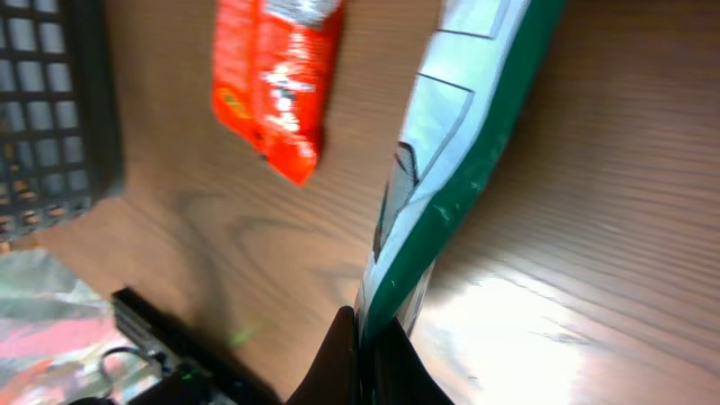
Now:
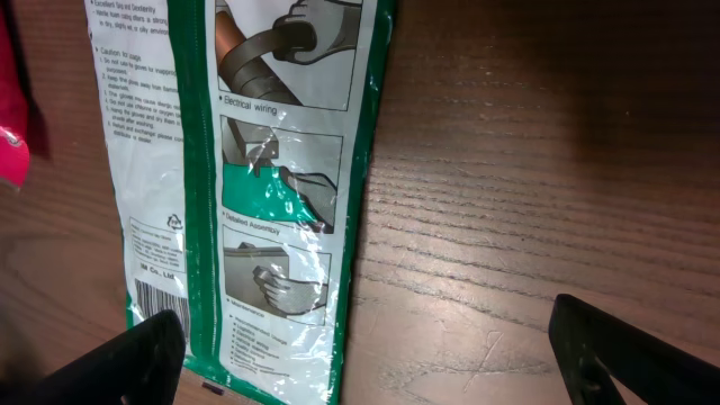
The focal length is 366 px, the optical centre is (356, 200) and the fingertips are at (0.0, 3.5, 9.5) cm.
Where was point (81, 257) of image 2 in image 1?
[310, 247]
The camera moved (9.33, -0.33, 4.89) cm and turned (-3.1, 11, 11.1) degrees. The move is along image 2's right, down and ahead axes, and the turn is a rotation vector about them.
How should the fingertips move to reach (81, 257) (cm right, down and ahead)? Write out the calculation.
Same point in image 1: (310, 247)
Lens distortion: small
With the camera's turn undone = (310, 247) rotated by (3.1, -11, -11.1) degrees = (245, 244)
Shift in x = 245 - 81 = 164 px
Pixels from centre = 245 - 356 = -111 px
Depth = (focal length · move right - pixels from centre · move ahead) / shift = (366 · 9.33 - (-111) · 4.89) / 164 = (3414.78 - (-542.79)) / 164 = 3957.57 / 164 = 24.1 cm
Right of the camera ≈ -18.3 cm
Down from the camera ≈ 3.7 cm
From the fingertips = (right, down, depth) - fingertips = (-18.3, 3.7, 24.1) - (0.0, 3.5, 9.5) = (-18.3, 0.2, 14.6) cm
If I closed now, would that point be between the fingertips? no
